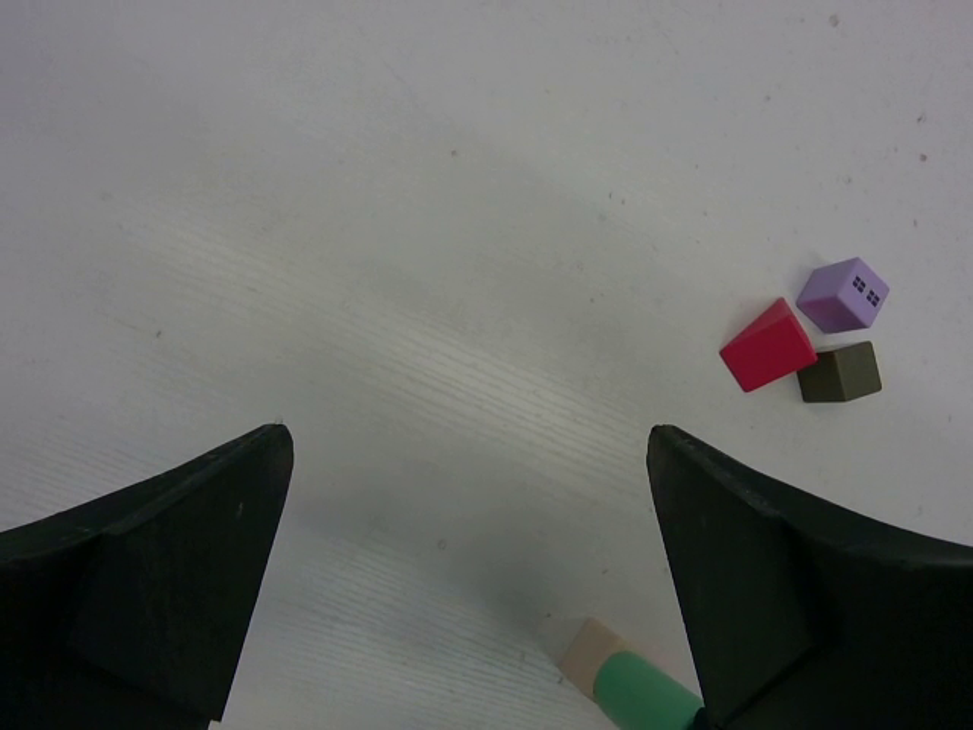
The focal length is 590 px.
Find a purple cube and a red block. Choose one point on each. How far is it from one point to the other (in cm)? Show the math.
Purple cube: at (843, 297), depth ~ 32.2 cm
Red block: at (771, 349), depth ~ 31.7 cm
Gap in the image plane ~ 5.1 cm
Depth gap = 32.2 - 31.7 = 0.5 cm
Distance = sqrt(gap in the image plane**2 + depth gap**2) = sqrt(5.1**2 + 0.5**2) = 5.1 cm
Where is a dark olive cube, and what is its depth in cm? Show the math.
Pixel: (843, 376)
Edges: (833, 350), (844, 401)
Span in the image = sqrt((844 - 833)**2 + (401 - 350)**2) = 52 px
True span ~ 2.8 cm
Distance from the camera = focal length * true span / span in the image = 590 * 2.8 / 52 = 31.8 cm
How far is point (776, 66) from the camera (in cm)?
35.9
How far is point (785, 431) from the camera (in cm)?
33.8
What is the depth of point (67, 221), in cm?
23.4
